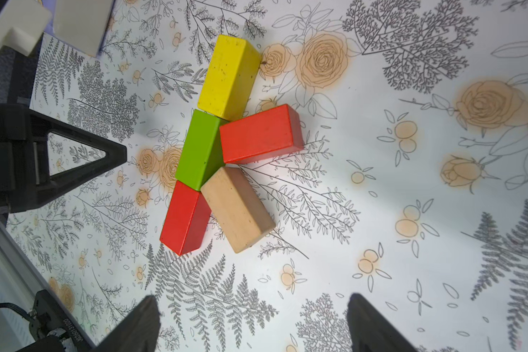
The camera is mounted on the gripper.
Question: how far r the fingers from the green block at (200, 162)
Answer: ~0.130m

Question: gripper pushed 0.047m where it points... still short of the red arm block at (264, 135)? True or false?
Answer: True

Question: Determine whether the tan block at (243, 217) is within 0.2m of the end-effector fingertips. True or false?
Answer: True

Question: Sideways distance, fingertips to the red arm block at (264, 135)?
Answer: Right by 0.009m

